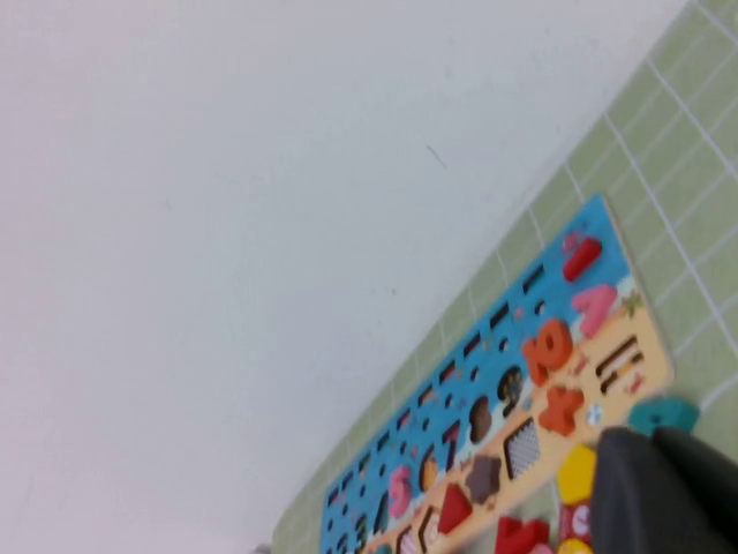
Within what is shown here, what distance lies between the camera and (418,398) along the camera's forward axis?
67.8 centimetres

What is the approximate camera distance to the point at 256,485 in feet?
2.815

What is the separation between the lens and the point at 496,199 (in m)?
0.641

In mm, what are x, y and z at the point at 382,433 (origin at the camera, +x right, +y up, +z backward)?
(23, -153, -719)

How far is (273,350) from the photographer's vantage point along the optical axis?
0.733 metres

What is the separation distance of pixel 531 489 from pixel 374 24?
1.199ft

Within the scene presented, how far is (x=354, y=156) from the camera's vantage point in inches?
24.07

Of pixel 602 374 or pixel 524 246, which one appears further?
pixel 524 246

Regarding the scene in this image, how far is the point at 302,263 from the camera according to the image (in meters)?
0.673

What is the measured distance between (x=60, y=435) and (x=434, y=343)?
44.1cm

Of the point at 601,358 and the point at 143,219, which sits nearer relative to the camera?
the point at 601,358

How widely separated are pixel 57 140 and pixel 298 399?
36.1cm

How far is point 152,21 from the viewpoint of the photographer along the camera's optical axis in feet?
1.774

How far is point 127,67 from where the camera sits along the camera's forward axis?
561mm

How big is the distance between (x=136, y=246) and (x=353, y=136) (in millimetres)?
230

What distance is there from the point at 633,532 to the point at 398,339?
647mm

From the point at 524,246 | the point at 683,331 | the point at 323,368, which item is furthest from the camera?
the point at 323,368

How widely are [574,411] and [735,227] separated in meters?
0.151

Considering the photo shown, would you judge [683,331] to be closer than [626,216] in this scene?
Yes

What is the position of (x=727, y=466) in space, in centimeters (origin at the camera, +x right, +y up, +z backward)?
(5.1, -2.5, -9.8)

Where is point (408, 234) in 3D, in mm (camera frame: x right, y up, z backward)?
(46, 48, -660)

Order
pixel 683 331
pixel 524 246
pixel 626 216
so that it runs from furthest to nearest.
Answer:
pixel 524 246 > pixel 626 216 > pixel 683 331

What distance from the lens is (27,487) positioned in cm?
84.8
